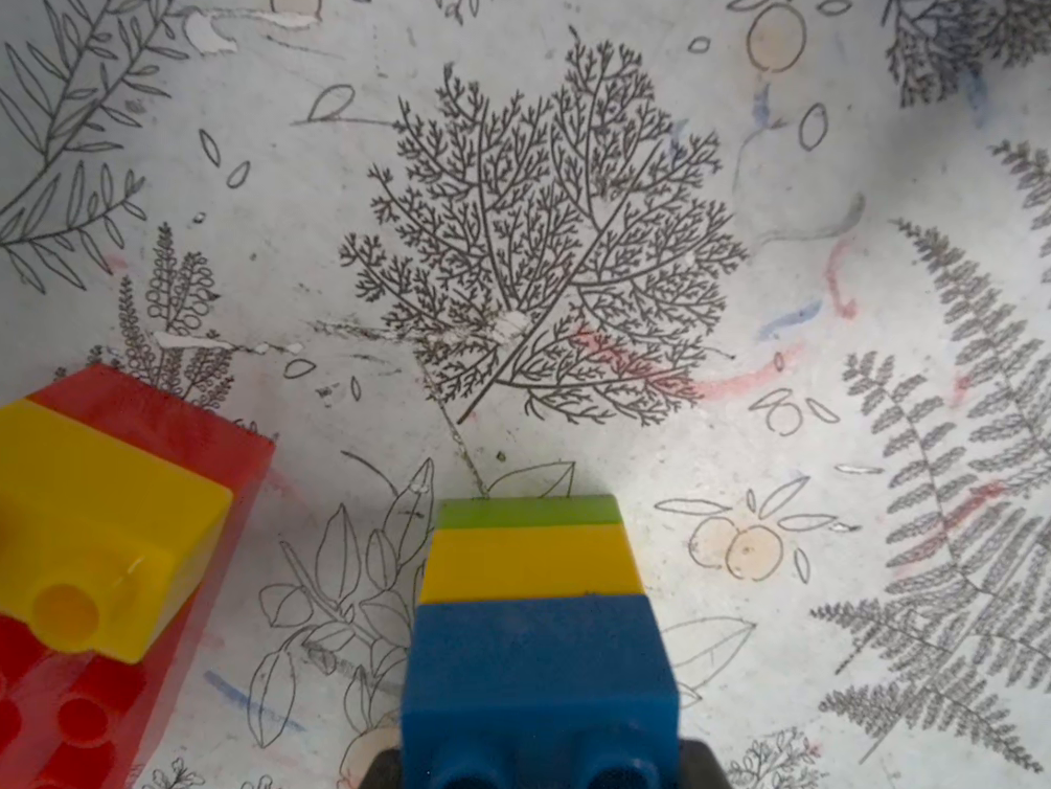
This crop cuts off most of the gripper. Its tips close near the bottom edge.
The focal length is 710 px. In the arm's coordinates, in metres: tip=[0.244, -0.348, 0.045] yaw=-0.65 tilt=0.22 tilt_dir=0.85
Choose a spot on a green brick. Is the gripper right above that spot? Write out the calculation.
Green brick: at (460, 513)
Spot straight below the gripper: (533, 776)
Error right in the image ≈ -0.013 m
Error up in the image ≈ 0.022 m
Image right, in the arm's axes = (cos(yaw), sin(yaw)) = (cos(-0.65), sin(-0.65)) = (0.796, -0.605)
Image up, in the arm's axes = (-sin(yaw), cos(yaw)) = (0.605, 0.796)
Move = error right · image right + error up · image up = -0.013 · (0.796, -0.605) + 0.022 · (0.605, 0.796) = (0.003, 0.025) m
Target = tip + move = (0.244, -0.348) + (0.003, 0.025) = (0.247, -0.323) m
Distance to move = √(0.003² + 0.025²) = 0.025 m
Lined up (within 0.02 m)? 0.025 ≥ 0.02, so no
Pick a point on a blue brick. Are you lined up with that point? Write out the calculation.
Blue brick: at (537, 696)
Spot straight below the gripper: (533, 776)
Error right in the image ≈ 0.000 m
Error up in the image ≈ 0.020 m
Image right, in the arm's axes = (cos(yaw), sin(yaw)) = (cos(-0.65), sin(-0.65)) = (0.796, -0.605)
Image up, in the arm's axes = (-sin(yaw), cos(yaw)) = (0.605, 0.796)
Move = error right · image right + error up · image up = 0.000 · (0.796, -0.605) + 0.020 · (0.605, 0.796) = (0.012, 0.016) m
Target = tip + move = (0.244, -0.348) + (0.012, 0.016) = (0.256, -0.332) m
Distance to move = √(0.012² + 0.016²) = 0.02000 m
Lined up (within 0.02 m)? 0.02000 ≥ 0.02, so no
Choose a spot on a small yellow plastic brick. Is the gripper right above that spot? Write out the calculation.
Small yellow plastic brick: at (49, 521)
Spot straight below the gripper: (533, 776)
Error right in the image ≈ -0.057 m
Error up in the image ≈ 0.037 m
Image right, in the arm's axes = (cos(yaw), sin(yaw)) = (cos(-0.65), sin(-0.65)) = (0.796, -0.605)
Image up, in the arm's axes = (-sin(yaw), cos(yaw)) = (0.605, 0.796)
Move = error right · image right + error up · image up = -0.057 · (0.796, -0.605) + 0.037 · (0.605, 0.796) = (-0.023, 0.064) m
Target = tip + move = (0.244, -0.348) + (-0.023, 0.064) = (0.221, -0.284) m
Distance to move = √((-0.023)² + 0.064²) = 0.068 m
Lined up (within 0.02 m)? 0.068 ≥ 0.02, so no
